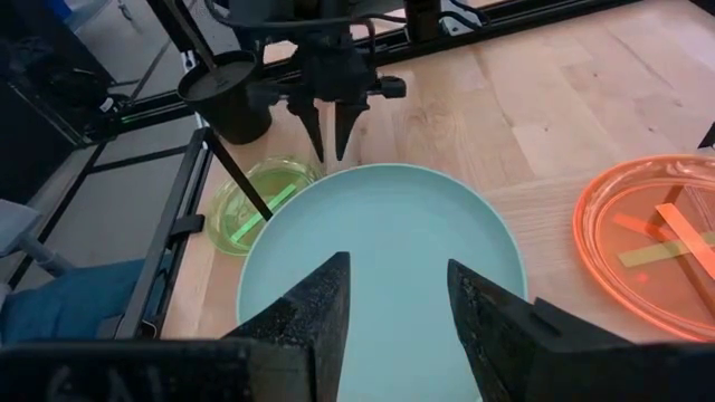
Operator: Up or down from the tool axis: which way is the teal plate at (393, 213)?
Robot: down
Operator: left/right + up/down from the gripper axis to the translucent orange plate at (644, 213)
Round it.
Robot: right 21 cm / down 5 cm
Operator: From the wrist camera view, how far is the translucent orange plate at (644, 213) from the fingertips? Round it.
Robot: 27 cm
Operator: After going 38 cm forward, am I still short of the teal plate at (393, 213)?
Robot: no
